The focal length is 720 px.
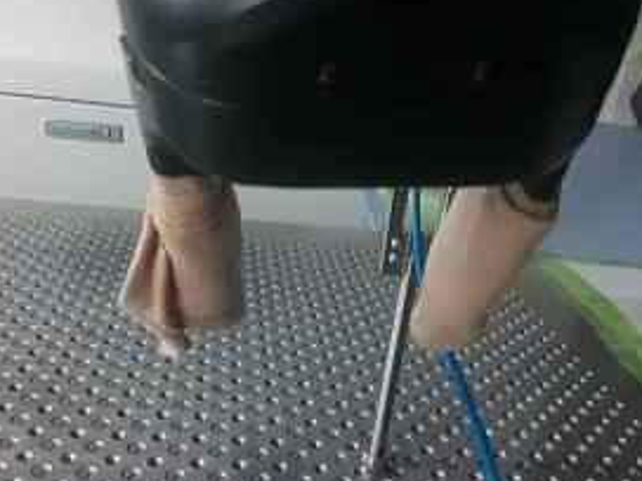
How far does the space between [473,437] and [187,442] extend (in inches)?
6.21

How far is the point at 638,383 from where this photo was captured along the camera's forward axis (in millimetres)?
497

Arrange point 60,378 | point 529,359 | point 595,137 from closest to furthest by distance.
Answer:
point 60,378 → point 529,359 → point 595,137

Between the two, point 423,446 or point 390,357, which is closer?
point 390,357

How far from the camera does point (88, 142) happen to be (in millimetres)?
1084

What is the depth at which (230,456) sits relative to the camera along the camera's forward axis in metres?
0.35

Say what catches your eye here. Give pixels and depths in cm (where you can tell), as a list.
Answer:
- blue cable (466, 402)
- thin metal post (392, 361): 34.3 cm

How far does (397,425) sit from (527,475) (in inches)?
2.81

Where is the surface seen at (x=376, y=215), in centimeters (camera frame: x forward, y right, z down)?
(78.7, 6.1, -2.7)

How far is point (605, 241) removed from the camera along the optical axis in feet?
2.78

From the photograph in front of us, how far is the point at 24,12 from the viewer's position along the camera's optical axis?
1230 mm

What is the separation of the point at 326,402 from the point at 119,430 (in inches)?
4.65

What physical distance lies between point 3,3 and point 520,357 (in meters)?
1.10

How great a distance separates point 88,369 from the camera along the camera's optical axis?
0.41m

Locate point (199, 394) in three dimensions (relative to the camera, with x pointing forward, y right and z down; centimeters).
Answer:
(40.2, -6.9, 8.7)

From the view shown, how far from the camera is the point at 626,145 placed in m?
1.19

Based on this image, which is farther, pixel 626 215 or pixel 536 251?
pixel 626 215

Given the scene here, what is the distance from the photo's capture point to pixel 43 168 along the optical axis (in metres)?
1.08
